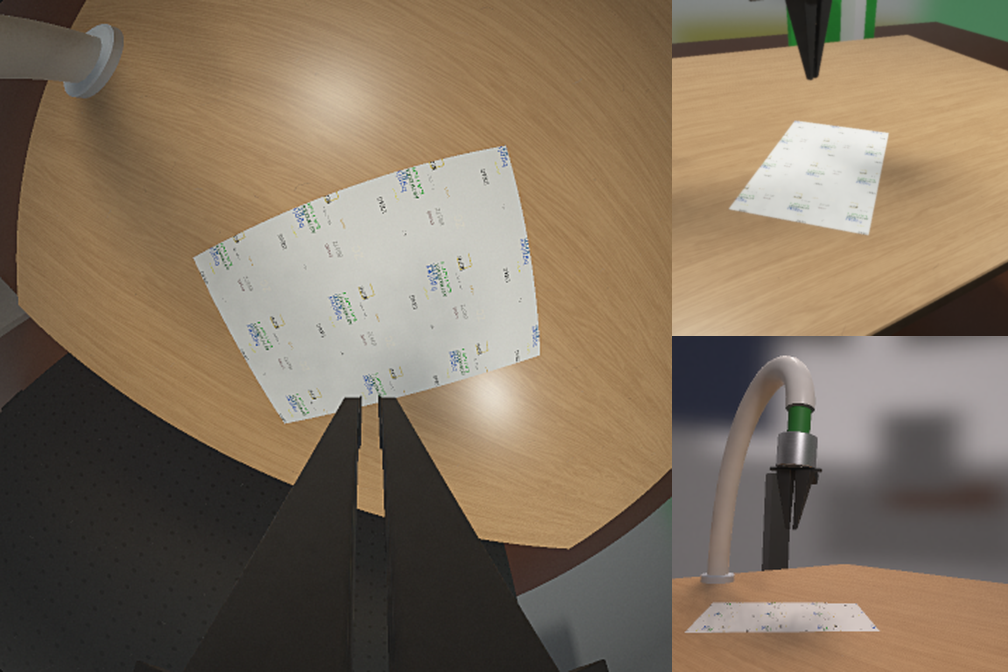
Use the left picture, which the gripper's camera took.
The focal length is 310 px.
[INFO] nearer of the spot at <367, 135> and the spot at <249, 294>: spot at <367, 135>
[INFO] depth of the spot at <321, 235> (meters): 0.250
[INFO] the spot at <193, 271> z-depth (meters): 0.280
[INFO] depth reading for the spot at <397, 356> (meters): 0.294
[INFO] distance between the spot at <397, 356> and the spot at <266, 220> (meters): 0.175
[INFO] depth of the spot at <266, 220> (meters): 0.250
[INFO] the spot at <277, 243> range from camera (meters): 0.258
